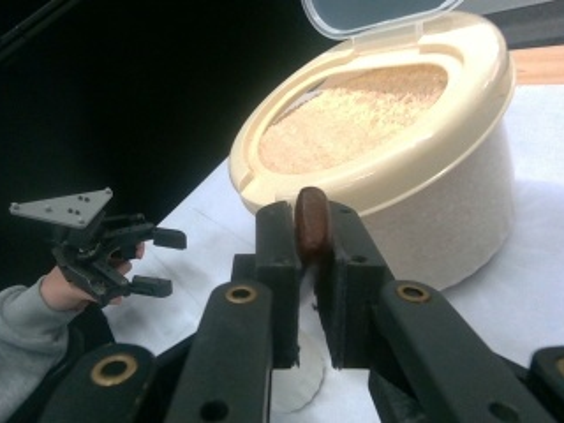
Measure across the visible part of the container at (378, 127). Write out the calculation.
Physical size ≈ 19.5 cm
Opposite edges: (290, 77), (512, 179)
Apparent size = √((512 - 290)² + (179 - 77)²) = 244 px
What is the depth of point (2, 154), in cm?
100.9
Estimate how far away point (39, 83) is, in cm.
102.1
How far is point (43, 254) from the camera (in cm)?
113.6
